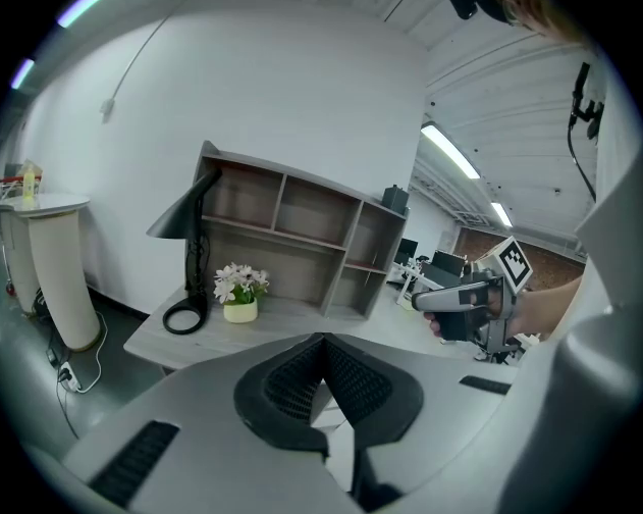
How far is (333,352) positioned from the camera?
0.10 m

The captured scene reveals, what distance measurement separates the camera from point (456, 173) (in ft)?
7.23

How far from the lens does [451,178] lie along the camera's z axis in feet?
7.98

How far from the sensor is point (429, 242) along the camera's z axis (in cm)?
381.5

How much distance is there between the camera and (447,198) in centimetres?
317.3

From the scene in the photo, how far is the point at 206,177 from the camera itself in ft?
1.26

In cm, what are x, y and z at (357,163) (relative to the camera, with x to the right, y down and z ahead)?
(17.3, -45.4, 67.1)

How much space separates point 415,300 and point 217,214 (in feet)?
2.42

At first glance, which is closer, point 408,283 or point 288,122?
point 288,122

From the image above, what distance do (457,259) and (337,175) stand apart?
2.52 m

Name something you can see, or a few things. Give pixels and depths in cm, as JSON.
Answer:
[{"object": "desk", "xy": [285, 316], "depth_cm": 62.7}]

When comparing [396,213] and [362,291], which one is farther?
[362,291]

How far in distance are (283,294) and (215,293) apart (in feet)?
1.23

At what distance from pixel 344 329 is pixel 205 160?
878 millimetres

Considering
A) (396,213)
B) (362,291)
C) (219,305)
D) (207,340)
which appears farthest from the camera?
(362,291)

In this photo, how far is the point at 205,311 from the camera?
1.555 feet

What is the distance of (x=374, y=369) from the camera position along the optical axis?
61 mm

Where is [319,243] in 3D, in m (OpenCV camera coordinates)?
(-0.008, -0.054, 0.597)
